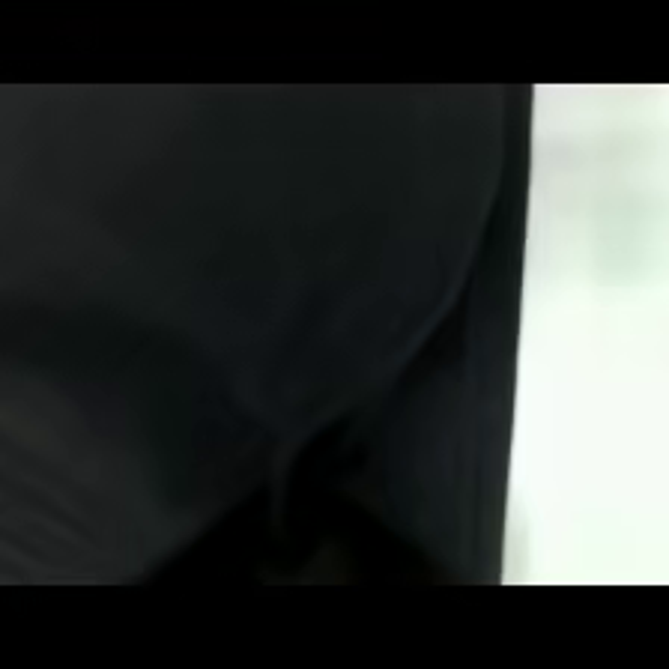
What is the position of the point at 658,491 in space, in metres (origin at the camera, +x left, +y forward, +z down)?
(-0.094, 0.176, 0.031)

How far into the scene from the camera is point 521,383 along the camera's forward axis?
17.4cm

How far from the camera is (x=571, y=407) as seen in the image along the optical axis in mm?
179

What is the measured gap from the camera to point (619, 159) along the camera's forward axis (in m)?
0.150

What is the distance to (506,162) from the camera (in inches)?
6.04

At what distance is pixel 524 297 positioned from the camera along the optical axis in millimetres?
165

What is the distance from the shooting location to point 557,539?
7.78 inches

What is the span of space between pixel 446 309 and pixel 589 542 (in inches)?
3.19

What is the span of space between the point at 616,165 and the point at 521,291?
33 mm

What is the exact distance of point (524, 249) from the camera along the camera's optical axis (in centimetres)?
16.0

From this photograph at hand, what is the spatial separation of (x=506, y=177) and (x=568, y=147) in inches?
0.60

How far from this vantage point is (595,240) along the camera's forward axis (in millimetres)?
160

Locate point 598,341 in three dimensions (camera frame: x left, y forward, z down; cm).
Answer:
(-7.6, 16.9, -0.7)

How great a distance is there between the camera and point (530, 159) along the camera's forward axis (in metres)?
0.152

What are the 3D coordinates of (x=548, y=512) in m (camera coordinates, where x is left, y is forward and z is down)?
(-0.073, 0.194, 0.040)

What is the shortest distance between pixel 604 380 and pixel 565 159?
5.5cm

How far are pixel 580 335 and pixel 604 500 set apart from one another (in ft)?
0.158

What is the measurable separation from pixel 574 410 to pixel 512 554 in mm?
47
